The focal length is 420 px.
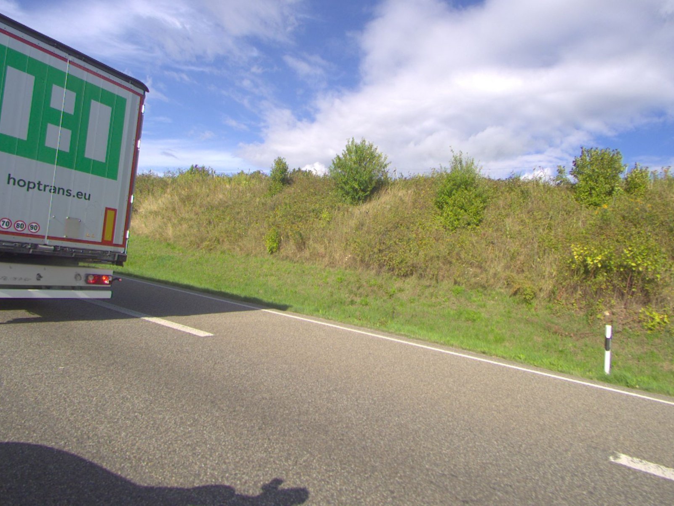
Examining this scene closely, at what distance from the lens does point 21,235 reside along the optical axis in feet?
19.1

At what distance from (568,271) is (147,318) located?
12.3m

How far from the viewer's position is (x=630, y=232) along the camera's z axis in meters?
12.3

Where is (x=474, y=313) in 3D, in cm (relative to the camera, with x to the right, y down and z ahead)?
(444, 187, 1339)

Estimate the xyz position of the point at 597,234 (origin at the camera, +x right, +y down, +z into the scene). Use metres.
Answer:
(9.50, -0.66, 15.13)

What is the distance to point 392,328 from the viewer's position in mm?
11097

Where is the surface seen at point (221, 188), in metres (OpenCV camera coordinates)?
(-8.43, -4.50, 30.46)

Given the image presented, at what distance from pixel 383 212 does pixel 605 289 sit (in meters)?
10.3

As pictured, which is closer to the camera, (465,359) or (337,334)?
(465,359)

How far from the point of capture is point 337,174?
23.9 meters

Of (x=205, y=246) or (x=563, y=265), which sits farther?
(x=205, y=246)

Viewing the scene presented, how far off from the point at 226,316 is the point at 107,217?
11.4ft

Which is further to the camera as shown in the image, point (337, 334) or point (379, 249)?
point (379, 249)

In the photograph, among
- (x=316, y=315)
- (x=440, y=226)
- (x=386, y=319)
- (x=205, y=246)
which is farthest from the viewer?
(x=205, y=246)

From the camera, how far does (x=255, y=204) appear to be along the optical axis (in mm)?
25213

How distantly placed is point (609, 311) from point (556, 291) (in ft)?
5.03

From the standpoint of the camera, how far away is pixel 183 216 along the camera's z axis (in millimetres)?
26246

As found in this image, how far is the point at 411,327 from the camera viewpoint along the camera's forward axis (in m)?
13.0

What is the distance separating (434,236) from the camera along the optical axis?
56.9ft

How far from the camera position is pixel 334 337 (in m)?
8.50

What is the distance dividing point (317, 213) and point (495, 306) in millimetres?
11567

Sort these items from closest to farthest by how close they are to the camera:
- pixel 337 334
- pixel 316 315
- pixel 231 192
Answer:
1. pixel 337 334
2. pixel 316 315
3. pixel 231 192

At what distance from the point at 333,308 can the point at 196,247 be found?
36.5ft
